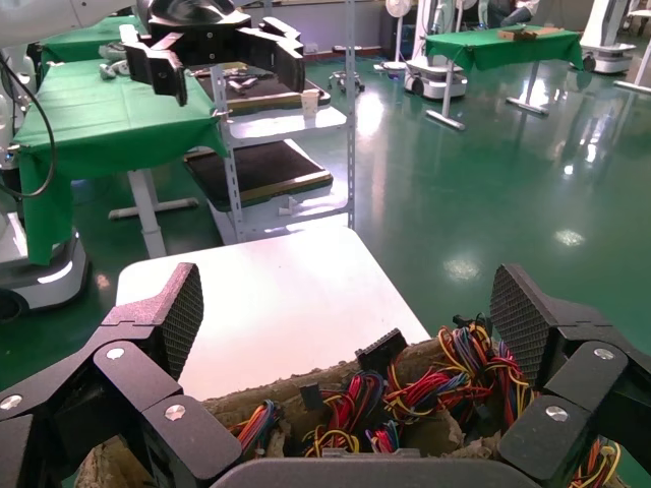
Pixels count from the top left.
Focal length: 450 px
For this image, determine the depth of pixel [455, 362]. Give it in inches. Around 16.0 in
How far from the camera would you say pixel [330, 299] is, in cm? Around 95.6 cm
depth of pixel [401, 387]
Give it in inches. Around 17.2 in
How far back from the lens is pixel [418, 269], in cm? Around 201.0 cm
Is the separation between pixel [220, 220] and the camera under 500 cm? Yes
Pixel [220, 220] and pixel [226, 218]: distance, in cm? Around 3.4 cm
